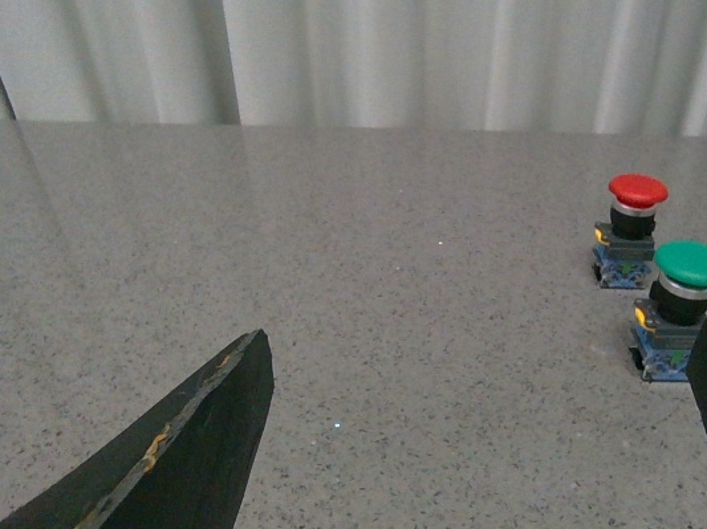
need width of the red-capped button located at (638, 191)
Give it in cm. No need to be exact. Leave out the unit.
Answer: 4
